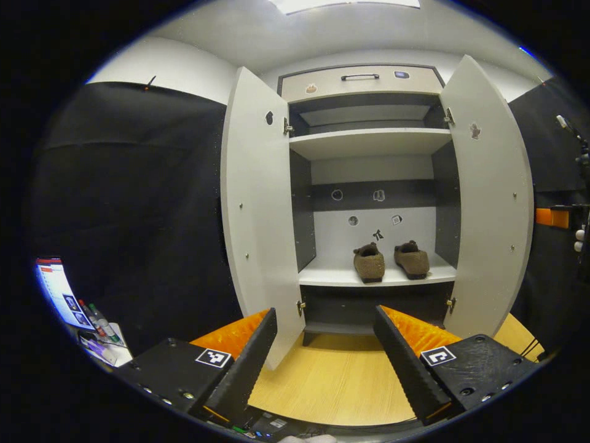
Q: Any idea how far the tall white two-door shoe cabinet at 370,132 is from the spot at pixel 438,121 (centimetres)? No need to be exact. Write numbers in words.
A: Twenty-seven centimetres
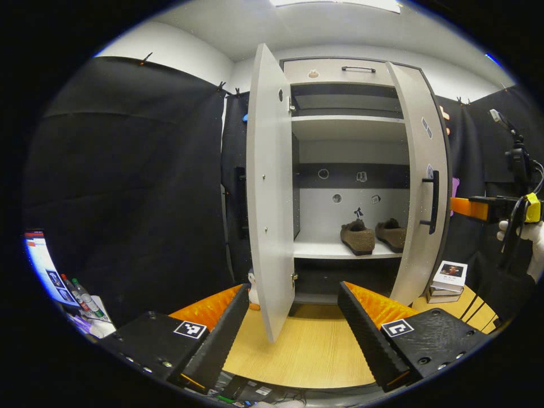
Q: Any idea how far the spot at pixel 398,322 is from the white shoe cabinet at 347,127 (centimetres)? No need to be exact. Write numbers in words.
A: Sixty-two centimetres
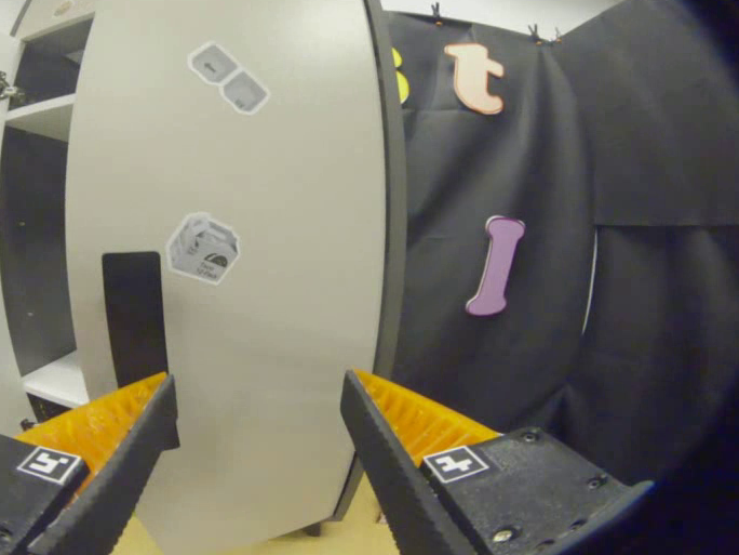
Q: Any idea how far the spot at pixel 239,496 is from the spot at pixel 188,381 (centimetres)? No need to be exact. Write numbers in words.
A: Twenty-one centimetres
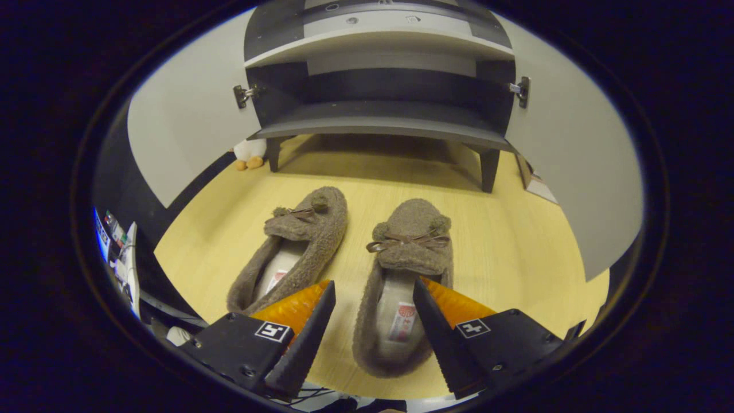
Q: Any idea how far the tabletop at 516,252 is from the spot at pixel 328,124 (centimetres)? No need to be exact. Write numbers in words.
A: Thirty-eight centimetres
